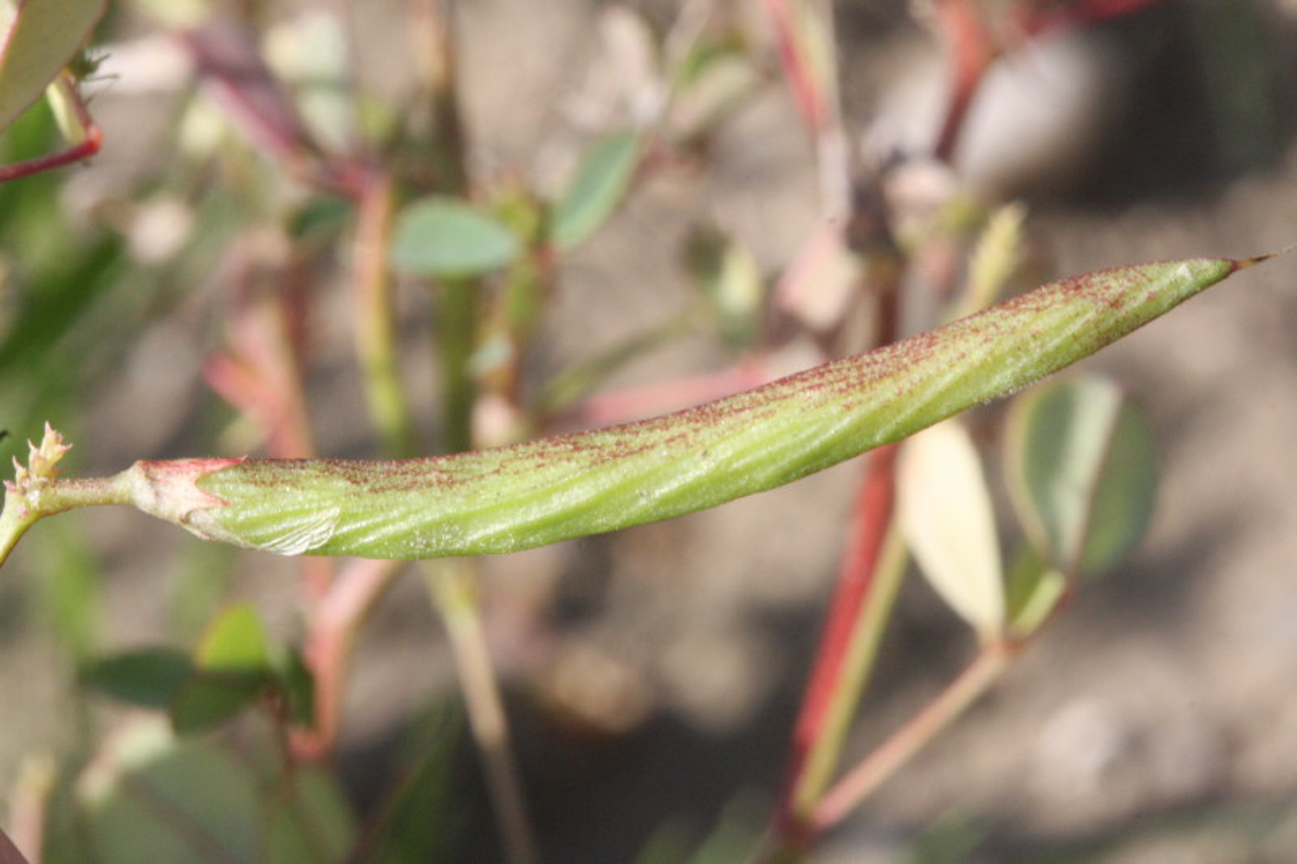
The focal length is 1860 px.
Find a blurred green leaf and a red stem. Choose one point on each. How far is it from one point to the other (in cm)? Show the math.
Blurred green leaf: at (952, 524), depth ≈ 4.9 cm
Red stem: at (840, 620), depth ≈ 5.3 cm
Offset in the image plane ≈ 0.4 cm
Depth offset = 5.3 − 4.9 = 0.4 cm
Total distance = √(offset in the image plane² + depth offset²) = √(0.4² + 0.4²) = 0.6 cm
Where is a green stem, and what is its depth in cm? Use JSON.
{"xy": [851, 676], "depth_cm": 5.3}
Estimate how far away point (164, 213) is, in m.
0.066
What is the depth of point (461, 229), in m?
0.053
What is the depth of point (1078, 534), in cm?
4.9
